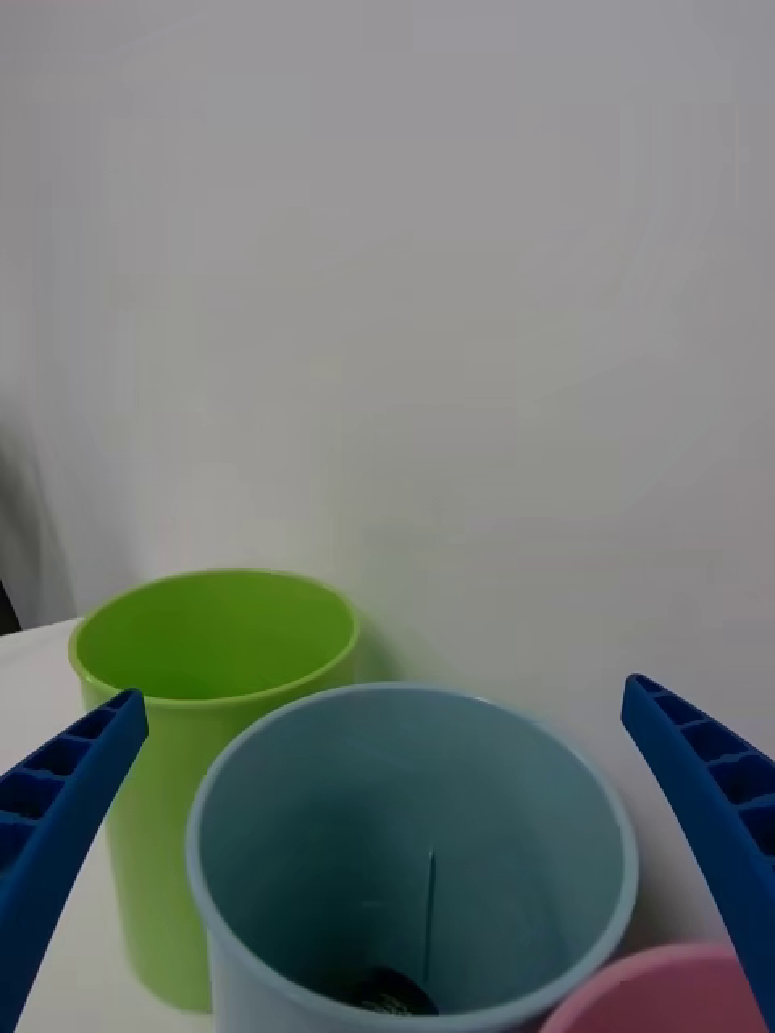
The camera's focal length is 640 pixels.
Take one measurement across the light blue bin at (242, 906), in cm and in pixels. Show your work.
Actual size ≈ 15.6 cm
Edges: (186, 858), (636, 858)
Apparent size = 636 - 186 = 450 px
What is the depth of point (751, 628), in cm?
22.8
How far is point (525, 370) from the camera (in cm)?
28.9
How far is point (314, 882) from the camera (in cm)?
33.2
